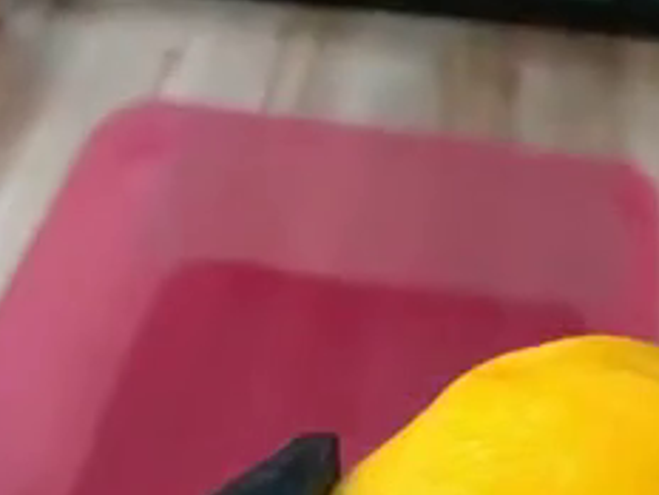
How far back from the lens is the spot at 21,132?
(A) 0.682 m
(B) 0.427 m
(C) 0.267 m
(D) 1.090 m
B

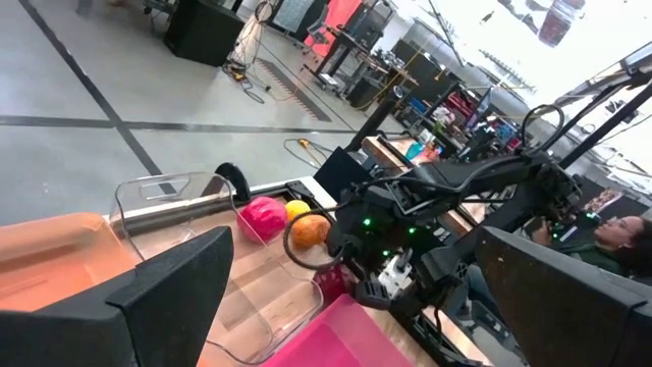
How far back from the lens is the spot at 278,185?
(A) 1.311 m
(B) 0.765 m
B

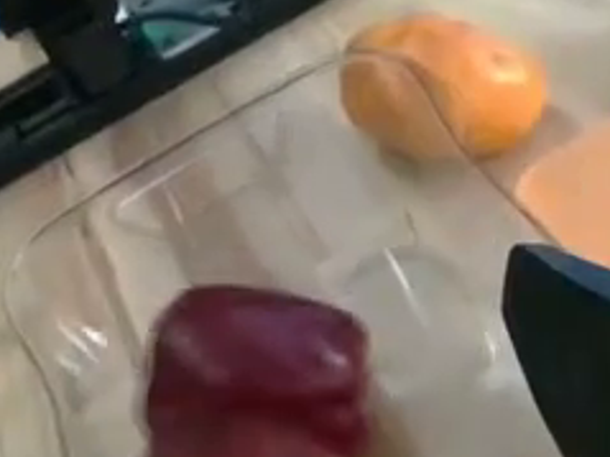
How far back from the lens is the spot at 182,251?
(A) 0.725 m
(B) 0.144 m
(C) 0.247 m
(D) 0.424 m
D

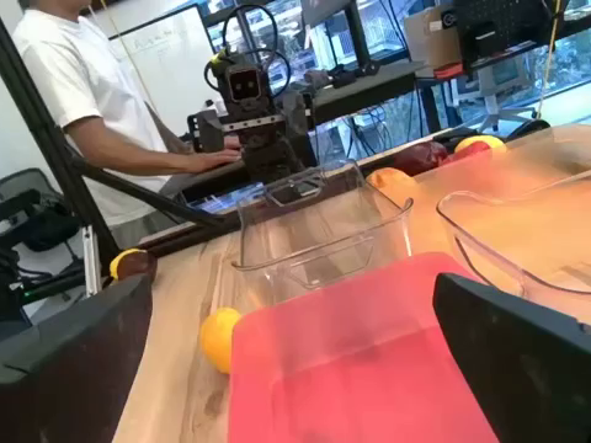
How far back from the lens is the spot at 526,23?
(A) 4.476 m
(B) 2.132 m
B

